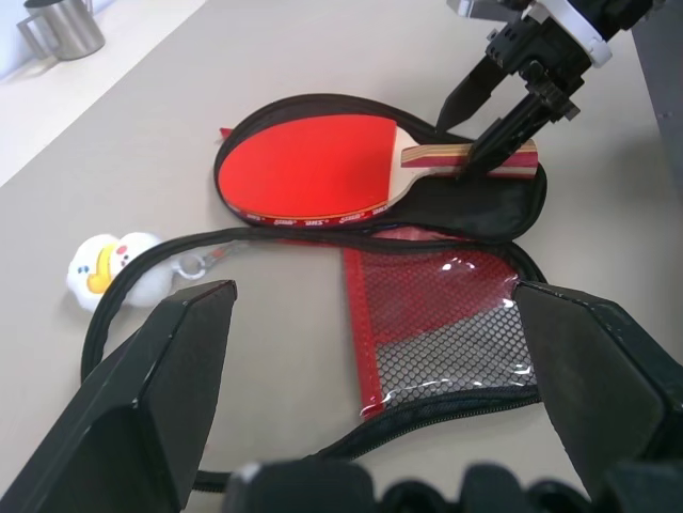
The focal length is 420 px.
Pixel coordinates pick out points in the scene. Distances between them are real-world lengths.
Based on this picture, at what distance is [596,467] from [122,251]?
0.265 metres

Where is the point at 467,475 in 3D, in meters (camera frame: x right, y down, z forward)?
(0.017, 0.029, 0.056)

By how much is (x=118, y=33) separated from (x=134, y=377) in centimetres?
72.2

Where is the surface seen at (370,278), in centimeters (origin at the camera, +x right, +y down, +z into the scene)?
(1.8, 1.1, 25.9)

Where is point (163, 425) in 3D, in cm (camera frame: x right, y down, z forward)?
(-2.7, 2.5, 6.3)

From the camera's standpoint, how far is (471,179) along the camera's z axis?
0.291 metres

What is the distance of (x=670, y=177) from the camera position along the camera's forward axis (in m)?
0.285

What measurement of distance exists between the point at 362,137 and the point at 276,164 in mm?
71

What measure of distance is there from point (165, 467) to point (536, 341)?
0.077 meters

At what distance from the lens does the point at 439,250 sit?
26.6 cm

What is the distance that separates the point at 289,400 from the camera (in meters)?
0.221

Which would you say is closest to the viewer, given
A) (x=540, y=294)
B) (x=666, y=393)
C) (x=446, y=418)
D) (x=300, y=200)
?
(x=666, y=393)

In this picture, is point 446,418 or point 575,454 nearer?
point 575,454

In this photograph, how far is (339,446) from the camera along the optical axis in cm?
19.0

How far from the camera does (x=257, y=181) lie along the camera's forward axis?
0.314 metres

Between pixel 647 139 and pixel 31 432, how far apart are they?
0.449 m

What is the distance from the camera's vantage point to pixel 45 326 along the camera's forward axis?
27.3cm

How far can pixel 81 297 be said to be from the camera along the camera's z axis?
253 mm

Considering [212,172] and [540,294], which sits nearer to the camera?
[540,294]

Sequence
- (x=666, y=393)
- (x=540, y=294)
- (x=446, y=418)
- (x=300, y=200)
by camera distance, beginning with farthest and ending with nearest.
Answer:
(x=300, y=200) → (x=446, y=418) → (x=540, y=294) → (x=666, y=393)

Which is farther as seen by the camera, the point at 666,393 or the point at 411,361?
the point at 411,361

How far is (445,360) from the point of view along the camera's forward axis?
0.219 meters
